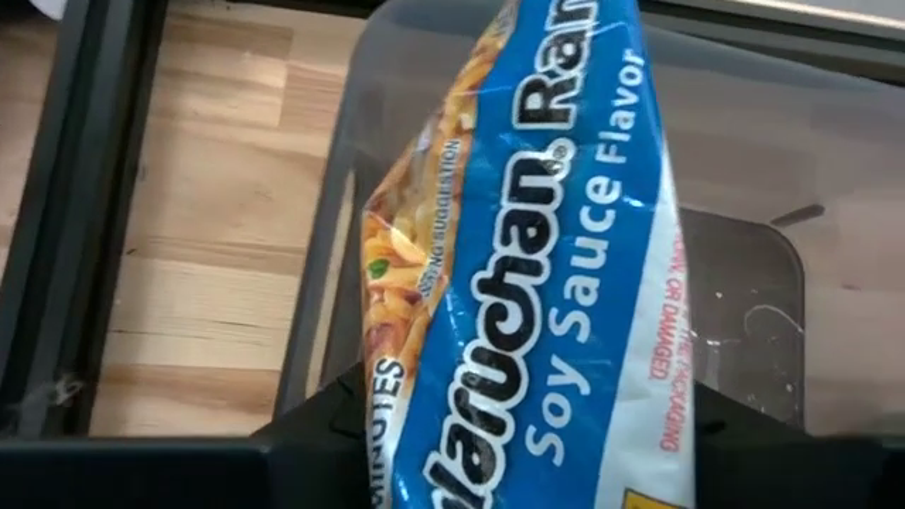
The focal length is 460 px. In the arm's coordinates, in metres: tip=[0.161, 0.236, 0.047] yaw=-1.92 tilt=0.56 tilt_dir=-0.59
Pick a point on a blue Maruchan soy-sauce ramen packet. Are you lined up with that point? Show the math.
Blue Maruchan soy-sauce ramen packet: pixel (538, 255)
Going straight down, the gripper lands at: (498, 338)
Error right in the image ≈ -0.007 m (measured parallel to the ground, though from here the point appears right of the landing spot)
Error up in the image ≈ 0.010 m
Image right, in the arm's axes = (cos(yaw), sin(yaw)) = (cos(-1.92), sin(-1.92)) = (-0.342, -0.940)
Image up, in the arm's axes = (-sin(yaw), cos(yaw)) = (0.940, -0.342)
Move = error right · image right + error up · image up = -0.007 · (-0.342, -0.940) + 0.010 · (0.940, -0.342) = (0.012, 0.003) m
Target = tip + move = (0.161, 0.236) + (0.012, 0.003) = (0.173, 0.239) m
Distance to move = √(0.012² + 0.003²) = 0.012 m
Lined up (within 0.02 m)? 0.012 < 0.02, so yes
